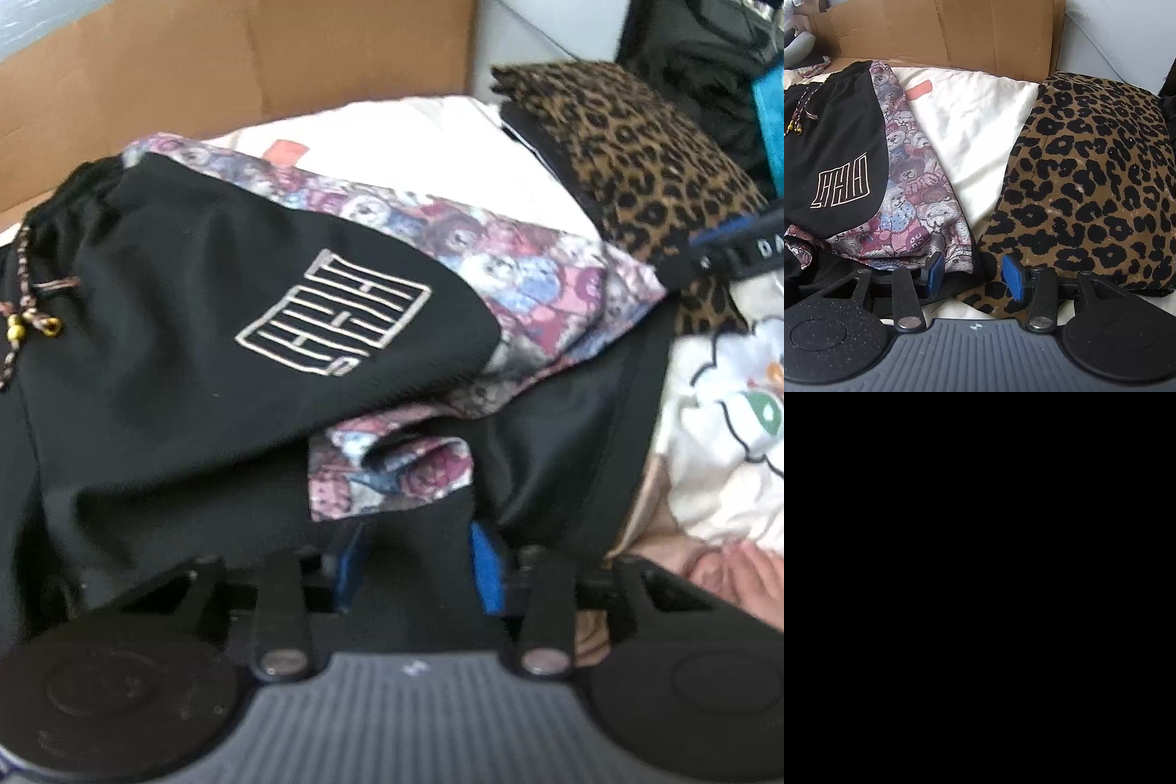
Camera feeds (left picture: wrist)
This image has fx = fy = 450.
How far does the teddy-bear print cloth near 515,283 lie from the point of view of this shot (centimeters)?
23.2 centimeters.
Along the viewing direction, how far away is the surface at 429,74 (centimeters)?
37.0 centimeters.
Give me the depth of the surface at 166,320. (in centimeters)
22.3 centimeters.
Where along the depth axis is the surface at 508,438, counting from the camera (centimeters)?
18.2 centimeters.
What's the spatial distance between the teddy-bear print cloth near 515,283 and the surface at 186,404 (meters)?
0.180 meters.
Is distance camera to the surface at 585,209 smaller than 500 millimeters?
Yes.
